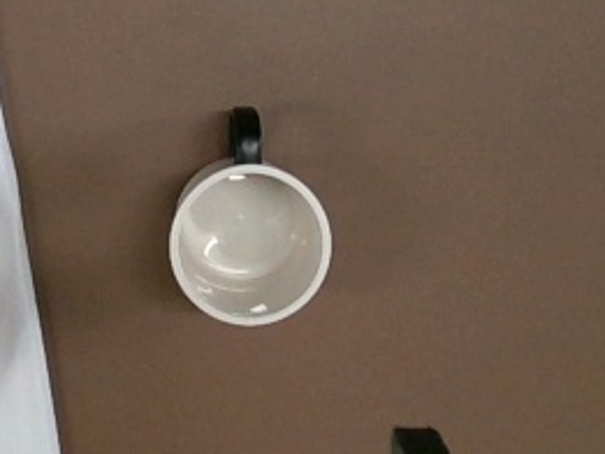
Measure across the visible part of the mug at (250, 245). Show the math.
Real size ≈ 10.9 cm
Edge pixels: (199, 172), (296, 311)
Size in pixels = √((296 - 199)² + (311 - 172)²) = 169 px
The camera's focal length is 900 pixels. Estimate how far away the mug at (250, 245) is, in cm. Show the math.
Depth = focal length · real size / size in pixels = 900 · 10.9 / 169 = 58.0 cm
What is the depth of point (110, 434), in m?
0.622
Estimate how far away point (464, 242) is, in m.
0.615
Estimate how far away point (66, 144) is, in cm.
60.8
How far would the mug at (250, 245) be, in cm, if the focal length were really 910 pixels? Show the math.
Depth = focal length · real size / size in pixels = 910 · 10.9 / 169 = 58.7 cm
